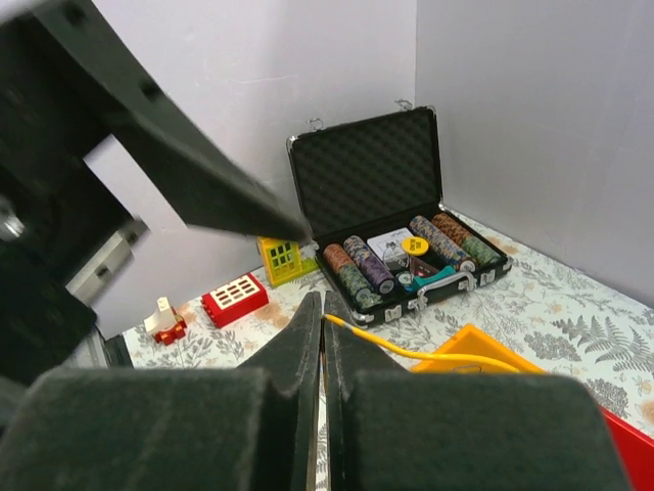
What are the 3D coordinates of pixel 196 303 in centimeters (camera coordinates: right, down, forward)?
(-23.8, 9.7, 73.2)

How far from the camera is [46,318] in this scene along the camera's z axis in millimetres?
150

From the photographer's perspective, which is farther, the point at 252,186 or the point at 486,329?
the point at 486,329

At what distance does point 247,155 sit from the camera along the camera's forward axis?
0.75m

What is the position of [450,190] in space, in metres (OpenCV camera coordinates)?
(0.271, -0.131, 0.885)

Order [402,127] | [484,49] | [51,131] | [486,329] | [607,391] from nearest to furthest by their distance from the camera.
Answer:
[51,131] → [607,391] → [486,329] → [484,49] → [402,127]

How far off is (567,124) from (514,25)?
175mm

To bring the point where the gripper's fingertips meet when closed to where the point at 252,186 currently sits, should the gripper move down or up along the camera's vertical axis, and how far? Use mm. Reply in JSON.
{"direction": "up", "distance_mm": 43}

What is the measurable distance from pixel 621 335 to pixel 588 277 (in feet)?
0.42

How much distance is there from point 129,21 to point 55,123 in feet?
1.75

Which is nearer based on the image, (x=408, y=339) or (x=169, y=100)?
(x=169, y=100)

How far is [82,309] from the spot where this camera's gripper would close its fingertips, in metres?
0.10

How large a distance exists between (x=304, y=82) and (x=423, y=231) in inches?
14.03

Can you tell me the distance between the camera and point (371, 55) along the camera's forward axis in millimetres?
765

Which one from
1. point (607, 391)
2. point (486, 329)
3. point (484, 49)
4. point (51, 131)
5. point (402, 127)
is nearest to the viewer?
point (51, 131)

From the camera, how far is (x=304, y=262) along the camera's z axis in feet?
2.55

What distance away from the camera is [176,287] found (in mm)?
774

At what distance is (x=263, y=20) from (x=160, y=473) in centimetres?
73.6

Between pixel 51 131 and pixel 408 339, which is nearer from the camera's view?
pixel 51 131

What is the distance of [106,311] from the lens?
702mm

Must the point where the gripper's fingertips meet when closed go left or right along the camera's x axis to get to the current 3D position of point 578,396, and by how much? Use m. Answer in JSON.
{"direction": "right", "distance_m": 0.022}

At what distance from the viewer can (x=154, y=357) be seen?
638 millimetres

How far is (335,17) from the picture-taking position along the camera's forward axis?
70.0cm

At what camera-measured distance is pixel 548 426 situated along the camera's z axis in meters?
0.03

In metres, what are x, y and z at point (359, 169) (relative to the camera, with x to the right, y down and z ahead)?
(0.060, -0.153, 0.764)

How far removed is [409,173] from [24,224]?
72.8 cm

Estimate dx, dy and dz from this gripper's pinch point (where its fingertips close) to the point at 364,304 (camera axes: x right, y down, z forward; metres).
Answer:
(0.059, 0.066, 0.484)
